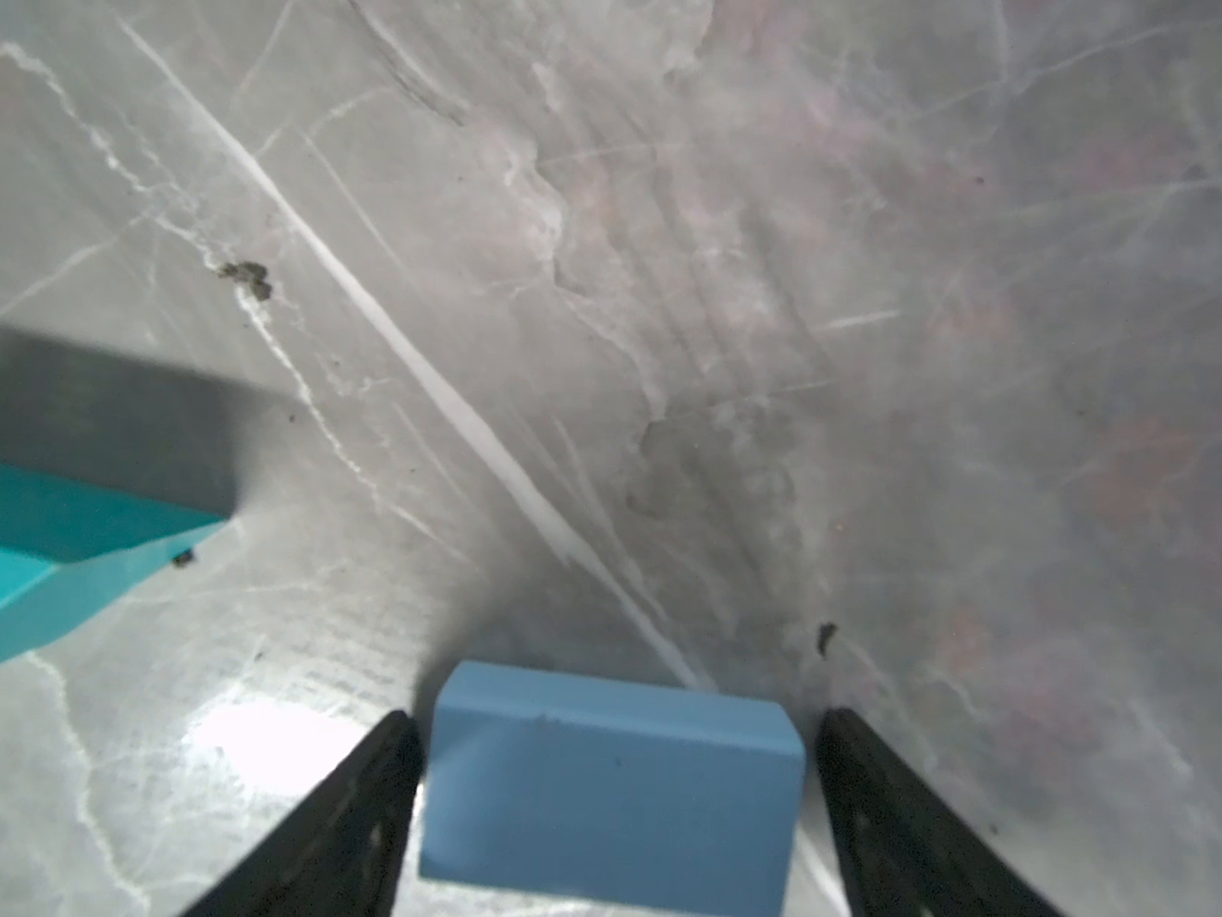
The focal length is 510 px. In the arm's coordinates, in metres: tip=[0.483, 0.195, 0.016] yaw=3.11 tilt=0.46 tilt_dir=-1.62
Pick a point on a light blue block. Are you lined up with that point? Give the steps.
Light blue block: pixel (610, 785)
Going straight down, the gripper lands at: (619, 749)
Offset right in the picture ≈ -0.002 m
Offset up in the picture ≈ 0.004 m
Picture right, in the arm's axes = (cos(yaw), sin(yaw)) = (cos(3.11), sin(3.11)) = (-1.000, 0.032)
Picture up, in the arm's axes = (-sin(yaw), cos(yaw)) = (-0.032, -1.000)
Move = offset right · picture right + offset up · picture up = -0.002 · (-1.000, 0.032) + 0.004 · (-0.032, -1.000) = (0.002, -0.004) m
Goal = tip + move = (0.483, 0.195) + (0.002, -0.004) = (0.485, 0.191) m
Distance to move = √(0.002² + (-0.004)²) = 0.004 m
Lined up (within 0.02 m)? 0.004 < 0.02, so yes
